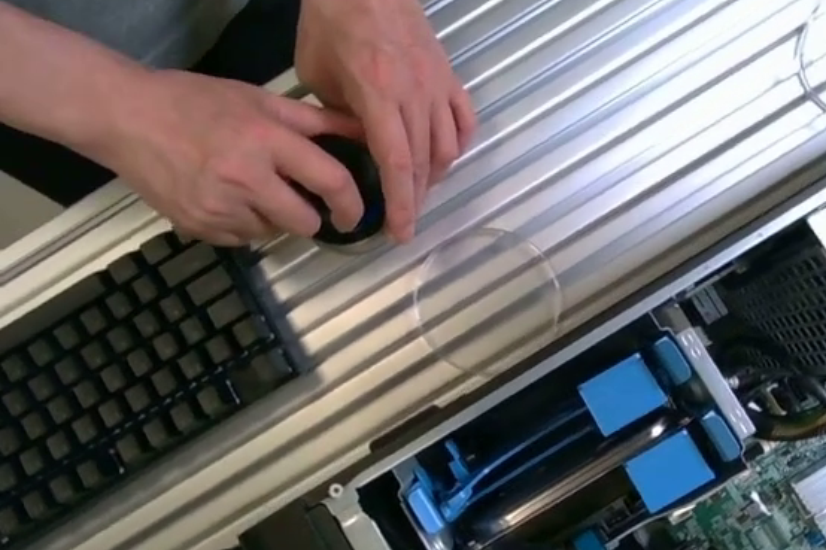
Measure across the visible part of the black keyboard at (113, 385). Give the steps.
Physical size ≈ 12.0 cm
Edge pixels: (58, 295), (157, 458)
Size in pixels = √((157 - 58)² + (458 - 295)²) = 191 px
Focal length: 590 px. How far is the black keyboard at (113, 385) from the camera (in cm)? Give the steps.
Depth = focal length · physical size / size in pixels = 590 · 12.0 / 191 = 37.1 cm
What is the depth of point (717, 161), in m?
0.379
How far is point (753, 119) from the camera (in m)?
0.380
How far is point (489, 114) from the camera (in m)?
0.391
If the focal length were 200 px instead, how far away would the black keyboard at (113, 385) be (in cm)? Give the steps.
Depth = focal length · physical size / size in pixels = 200 · 12.0 / 191 = 12.6 cm
